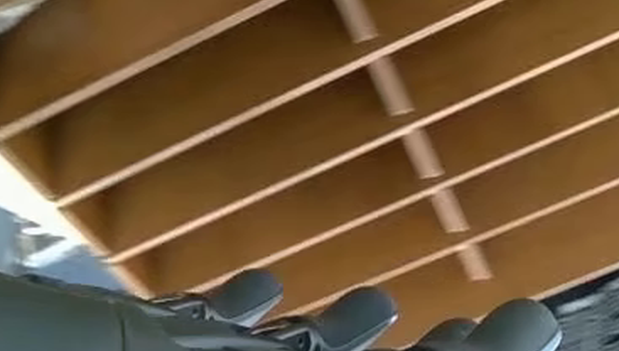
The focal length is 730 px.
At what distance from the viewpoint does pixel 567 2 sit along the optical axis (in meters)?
0.191

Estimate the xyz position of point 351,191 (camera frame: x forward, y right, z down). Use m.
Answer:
(0.220, 0.013, 0.005)

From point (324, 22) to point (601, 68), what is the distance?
0.269 feet

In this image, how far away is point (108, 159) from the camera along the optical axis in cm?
19.9

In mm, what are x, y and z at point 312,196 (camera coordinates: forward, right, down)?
(224, 1, 6)

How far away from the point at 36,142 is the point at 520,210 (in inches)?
5.61

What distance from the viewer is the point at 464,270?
24.5cm

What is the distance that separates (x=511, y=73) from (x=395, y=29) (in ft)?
0.114

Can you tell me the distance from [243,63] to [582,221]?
0.411ft

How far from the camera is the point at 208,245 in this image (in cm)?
23.1

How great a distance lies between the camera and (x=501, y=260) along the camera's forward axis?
24.4 cm

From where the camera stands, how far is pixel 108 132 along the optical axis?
7.96 inches

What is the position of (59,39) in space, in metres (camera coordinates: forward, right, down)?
(0.188, -0.064, -0.035)

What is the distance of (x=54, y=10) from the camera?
192 millimetres

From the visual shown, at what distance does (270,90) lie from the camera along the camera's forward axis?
0.187 metres

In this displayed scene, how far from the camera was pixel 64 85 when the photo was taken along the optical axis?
0.182 meters
